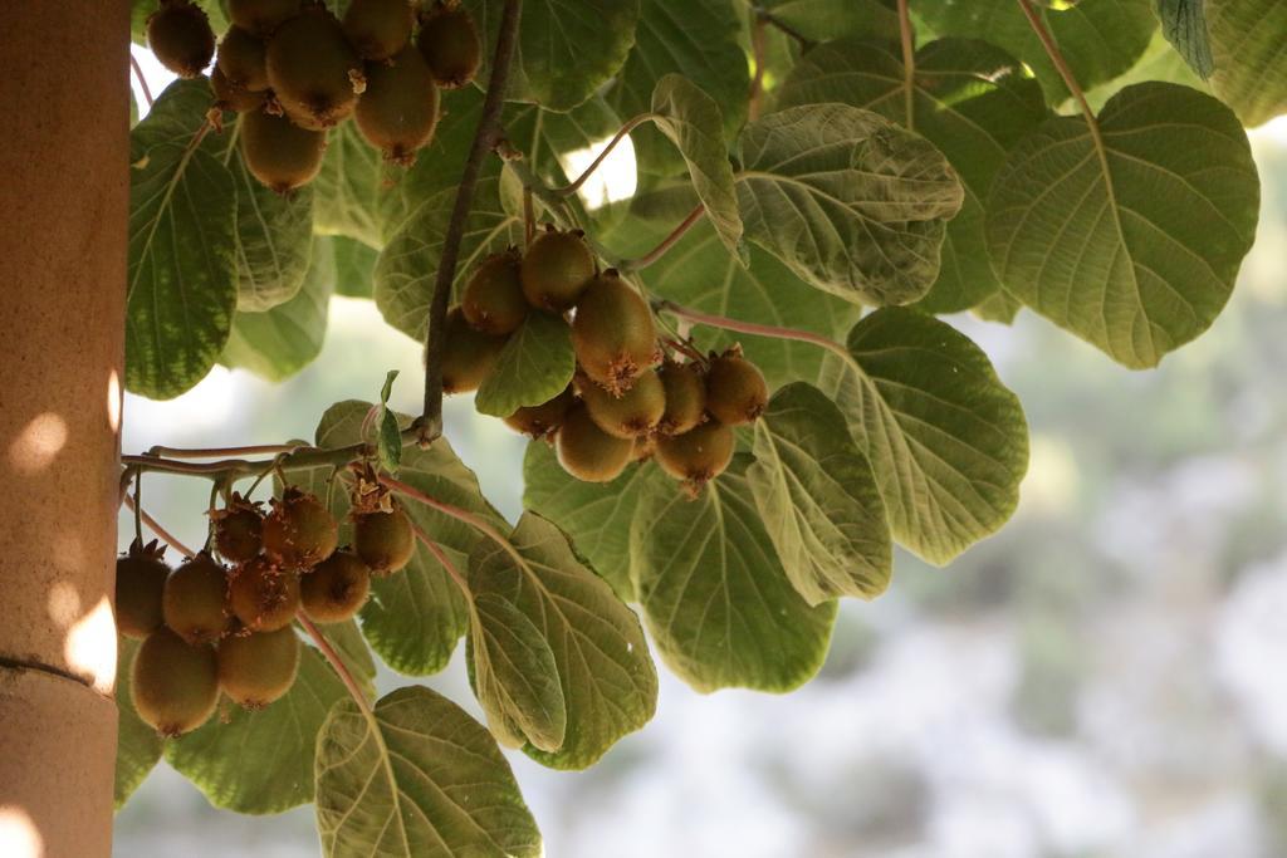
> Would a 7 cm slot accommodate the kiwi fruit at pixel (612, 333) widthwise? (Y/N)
Y.
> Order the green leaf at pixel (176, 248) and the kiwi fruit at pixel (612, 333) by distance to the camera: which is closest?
kiwi fruit
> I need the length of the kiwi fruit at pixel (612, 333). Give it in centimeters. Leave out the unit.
5.3
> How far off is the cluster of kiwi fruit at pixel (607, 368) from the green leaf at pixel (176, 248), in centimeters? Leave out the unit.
27.3
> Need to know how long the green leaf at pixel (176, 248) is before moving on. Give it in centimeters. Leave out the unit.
15.7
